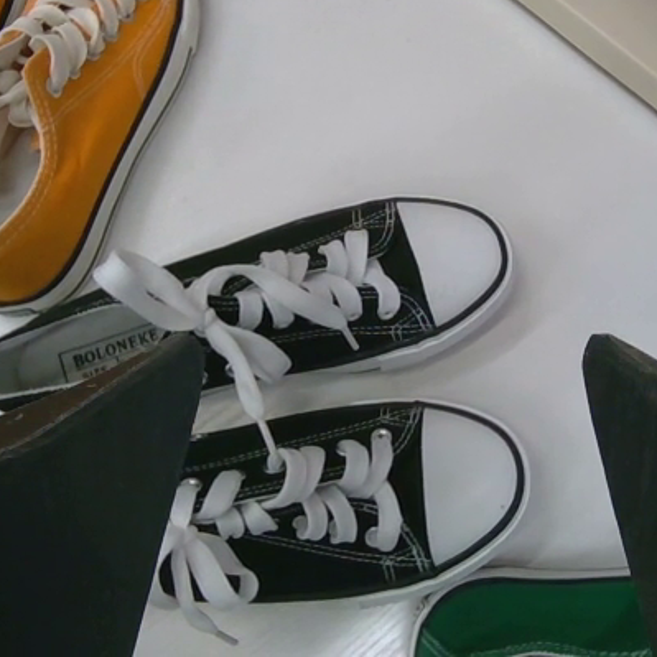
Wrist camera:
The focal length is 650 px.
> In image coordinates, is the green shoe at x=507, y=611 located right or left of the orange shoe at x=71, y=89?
Right.
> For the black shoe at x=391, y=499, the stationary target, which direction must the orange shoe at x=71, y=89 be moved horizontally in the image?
Right.
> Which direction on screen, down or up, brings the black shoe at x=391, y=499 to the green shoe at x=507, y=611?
Down.
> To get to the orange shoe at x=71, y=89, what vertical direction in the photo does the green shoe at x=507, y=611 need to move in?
Up.
